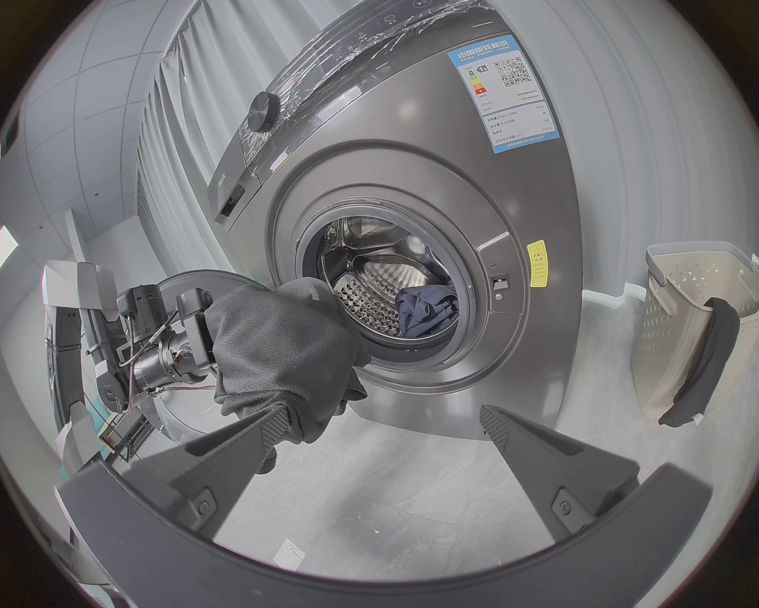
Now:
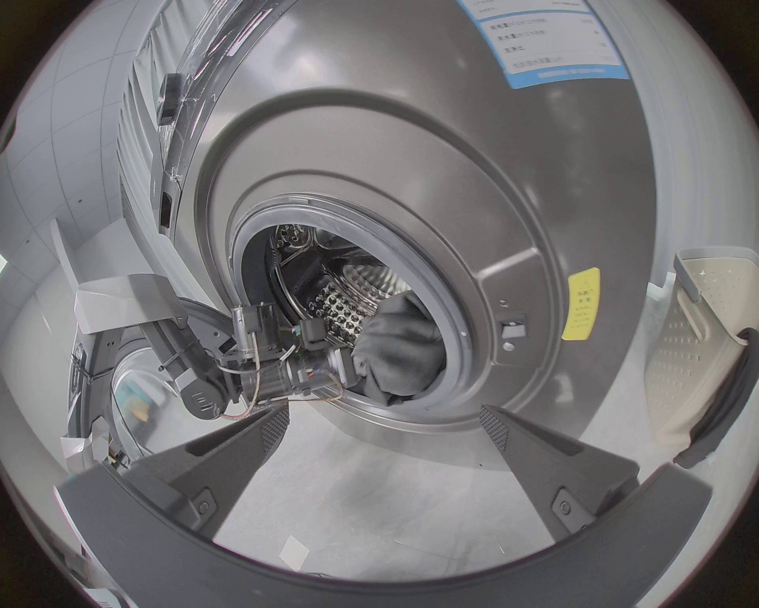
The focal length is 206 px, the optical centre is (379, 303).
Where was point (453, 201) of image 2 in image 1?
[463, 207]
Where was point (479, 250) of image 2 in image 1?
[477, 233]
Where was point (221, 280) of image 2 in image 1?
[275, 260]
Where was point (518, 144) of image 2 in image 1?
[495, 179]
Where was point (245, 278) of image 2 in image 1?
[305, 259]
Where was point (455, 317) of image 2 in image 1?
[464, 275]
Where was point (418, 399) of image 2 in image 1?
[436, 355]
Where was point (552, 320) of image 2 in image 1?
[522, 274]
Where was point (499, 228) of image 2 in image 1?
[487, 221]
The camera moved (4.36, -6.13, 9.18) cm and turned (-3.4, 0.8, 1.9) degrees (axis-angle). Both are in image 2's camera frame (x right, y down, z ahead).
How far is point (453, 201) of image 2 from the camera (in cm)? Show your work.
Same point in image 1: (463, 207)
Lens distortion: too large to triangulate
Depth ≈ 10.2 cm
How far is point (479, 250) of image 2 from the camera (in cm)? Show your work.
Same point in image 1: (477, 233)
Lens distortion: too large to triangulate
Depth ≈ 11.3 cm
